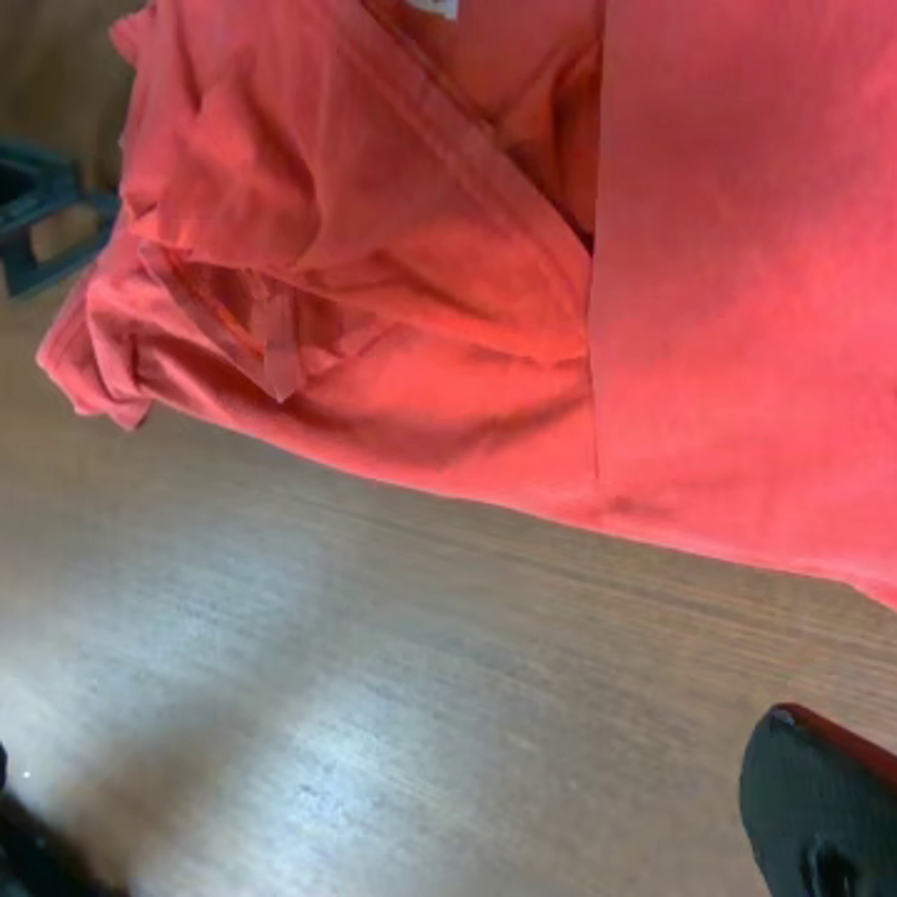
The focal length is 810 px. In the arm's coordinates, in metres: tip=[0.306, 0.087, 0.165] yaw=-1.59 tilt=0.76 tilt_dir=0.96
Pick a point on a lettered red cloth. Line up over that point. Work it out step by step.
Lettered red cloth: pixel (756, 325)
Spot straight below the gripper: (730, 560)
Gap right in the image ~ 0.007 m
Gap up in the image ~ 0.063 m
Image right, in the arm's axes = (cos(yaw), sin(yaw)) = (cos(-1.59), sin(-1.59)) = (-0.019, -1.000)
Image up, in the arm's axes = (-sin(yaw), cos(yaw)) = (1.000, -0.019)
Move = gap right * image right + gap up * image up = 0.007 * (-0.019, -1.000) + 0.063 * (1.000, -0.019) = (0.063, -0.008) m
New position = tip + move = (0.306, 0.087) + (0.063, -0.008) = (0.369, 0.079) m
Length of the move = sqrt(0.063**2 + (-0.008)**2) = 0.064 m
Already lined up (within 0.02 m)? 0.064 >= 0.02, so no
